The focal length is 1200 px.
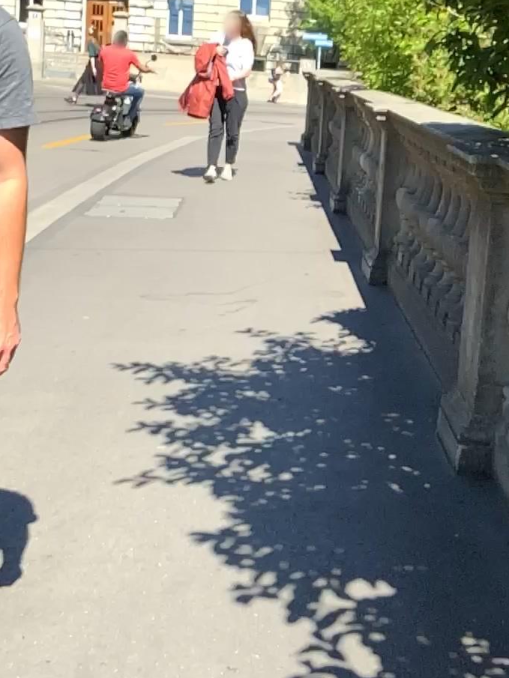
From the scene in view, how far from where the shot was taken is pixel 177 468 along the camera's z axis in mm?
3946

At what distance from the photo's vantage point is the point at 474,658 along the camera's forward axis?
2.75 meters

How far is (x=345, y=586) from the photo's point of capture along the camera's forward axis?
3.12 m

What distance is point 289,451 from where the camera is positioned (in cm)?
414

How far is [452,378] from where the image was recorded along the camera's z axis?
15.9 feet

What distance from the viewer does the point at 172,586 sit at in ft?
10.2

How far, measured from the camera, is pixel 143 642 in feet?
9.31

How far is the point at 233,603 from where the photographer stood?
3030 mm

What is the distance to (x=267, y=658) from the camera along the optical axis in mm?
2763
